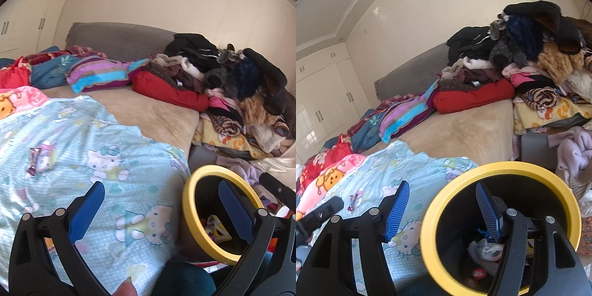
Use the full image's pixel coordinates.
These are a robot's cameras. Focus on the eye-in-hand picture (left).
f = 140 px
Prompt: I'm checking: the light blue cartoon-cat blanket located at 69,136 further than 0.1 m from the camera? (yes/no)
Response: Yes.

Prompt: Please report the distance between the lens and the surface at 167,200. I need it in m. Use a full sentence.
Response: The surface at 167,200 appears at a camera distance of 0.28 m.

Prompt: Q: distance between the light blue cartoon-cat blanket located at 69,136 and the surface at 233,57? I need it in m. Use a full sentence.
Response: The distance from the light blue cartoon-cat blanket located at 69,136 to the surface at 233,57 is 1.09 m.

Prompt: What's the 3D distance the surface at 167,200 to the surface at 151,181? I need it in m. Use a full sentence.
Response: Going straight from the surface at 167,200 to the surface at 151,181 covers 0.06 m.

Prompt: how much further back is the surface at 167,64 compared to the surface at 151,181
I need it in m. Use a full sentence.
Response: The depth of the surface at 167,64 exceeds that of the surface at 151,181 by 0.56 m.

